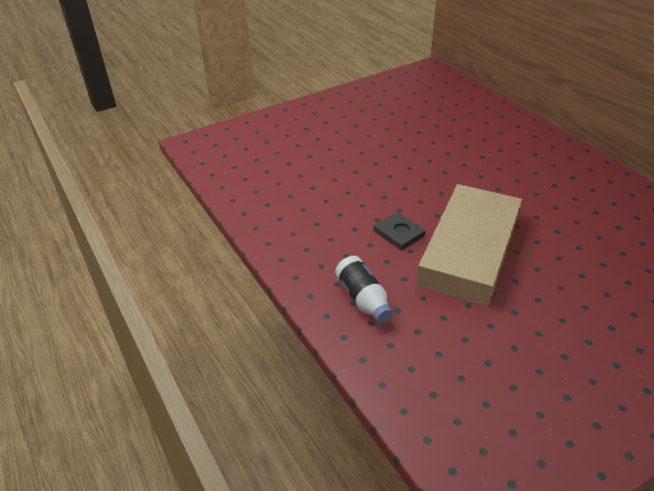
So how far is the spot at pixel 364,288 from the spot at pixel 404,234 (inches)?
About 7.7 inches.

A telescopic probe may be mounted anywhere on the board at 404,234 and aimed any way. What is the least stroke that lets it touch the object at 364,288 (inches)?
About 3.8 inches.

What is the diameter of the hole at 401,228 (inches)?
About 1.2 inches.

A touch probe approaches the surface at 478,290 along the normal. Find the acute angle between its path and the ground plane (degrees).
About 0 degrees.

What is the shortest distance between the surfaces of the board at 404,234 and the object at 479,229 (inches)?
About 1.0 inches.

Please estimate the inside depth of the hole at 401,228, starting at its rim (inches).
About 0.3 inches.

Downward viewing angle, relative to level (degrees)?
About 42 degrees.

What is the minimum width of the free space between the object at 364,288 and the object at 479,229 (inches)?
About 2.7 inches.

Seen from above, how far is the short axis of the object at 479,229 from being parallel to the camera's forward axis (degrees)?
About 66 degrees.

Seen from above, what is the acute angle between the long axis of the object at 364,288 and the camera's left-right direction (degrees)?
About 64 degrees.

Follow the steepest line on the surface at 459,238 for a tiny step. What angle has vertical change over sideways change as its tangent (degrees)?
About 0 degrees.

